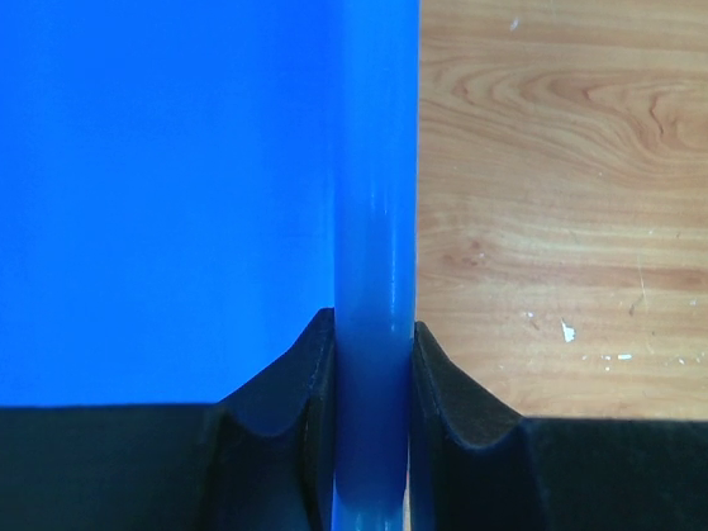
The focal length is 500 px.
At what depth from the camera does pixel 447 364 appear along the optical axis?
0.10 m

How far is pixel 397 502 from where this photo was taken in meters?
0.12

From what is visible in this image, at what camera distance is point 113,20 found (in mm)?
186

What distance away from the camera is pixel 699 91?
0.28m

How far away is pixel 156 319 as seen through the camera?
0.616ft

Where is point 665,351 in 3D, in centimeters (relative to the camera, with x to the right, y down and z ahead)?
(20.5, 5.7, 31.4)

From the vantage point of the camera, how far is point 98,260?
0.626 feet

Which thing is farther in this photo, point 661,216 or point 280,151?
point 661,216

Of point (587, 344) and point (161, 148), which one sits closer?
point (161, 148)

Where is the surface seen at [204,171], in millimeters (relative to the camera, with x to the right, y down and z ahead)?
(-56, -35, 187)

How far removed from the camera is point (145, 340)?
0.617 ft

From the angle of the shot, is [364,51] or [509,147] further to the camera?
[509,147]

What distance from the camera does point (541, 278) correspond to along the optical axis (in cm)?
30.9

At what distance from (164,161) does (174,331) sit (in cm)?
6.4

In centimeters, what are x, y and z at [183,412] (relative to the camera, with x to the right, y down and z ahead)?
(-1.2, 1.1, 3.6)

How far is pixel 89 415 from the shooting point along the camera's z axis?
35 mm

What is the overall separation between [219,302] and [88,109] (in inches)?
3.48

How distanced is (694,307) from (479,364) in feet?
0.47

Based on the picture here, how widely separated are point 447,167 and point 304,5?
0.478 ft

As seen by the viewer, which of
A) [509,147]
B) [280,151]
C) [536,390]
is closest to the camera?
[280,151]

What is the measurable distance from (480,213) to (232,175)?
0.555 ft

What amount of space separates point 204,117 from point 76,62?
53 millimetres

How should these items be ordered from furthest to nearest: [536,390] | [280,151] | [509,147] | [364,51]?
[536,390] → [509,147] → [280,151] → [364,51]
